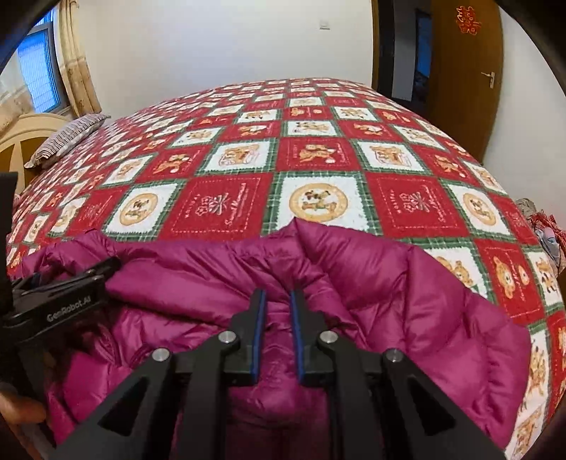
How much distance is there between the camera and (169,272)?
0.418 feet

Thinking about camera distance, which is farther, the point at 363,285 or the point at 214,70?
the point at 214,70

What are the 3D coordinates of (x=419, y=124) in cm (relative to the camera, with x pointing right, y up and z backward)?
(31.0, 25.1, -34.3)

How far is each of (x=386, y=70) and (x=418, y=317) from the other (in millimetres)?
4024

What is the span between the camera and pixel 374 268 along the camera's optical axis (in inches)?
4.31

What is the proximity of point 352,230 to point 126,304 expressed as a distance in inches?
6.34

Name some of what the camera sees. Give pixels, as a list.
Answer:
- brown door [463, 71]

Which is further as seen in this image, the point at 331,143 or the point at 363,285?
the point at 331,143

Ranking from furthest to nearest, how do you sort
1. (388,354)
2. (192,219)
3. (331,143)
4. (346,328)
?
1. (331,143)
2. (192,219)
3. (346,328)
4. (388,354)

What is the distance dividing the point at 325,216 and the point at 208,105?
1.859 feet

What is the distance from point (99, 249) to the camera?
14.8cm

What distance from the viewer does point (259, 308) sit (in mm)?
96

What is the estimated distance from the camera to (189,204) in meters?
0.202

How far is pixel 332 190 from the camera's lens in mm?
197

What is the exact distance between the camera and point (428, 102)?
64.11 inches

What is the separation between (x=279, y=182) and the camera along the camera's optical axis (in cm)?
21.3

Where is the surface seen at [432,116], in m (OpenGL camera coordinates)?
(1.742, 1.390, -1.645)

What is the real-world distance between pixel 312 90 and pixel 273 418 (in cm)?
73.4
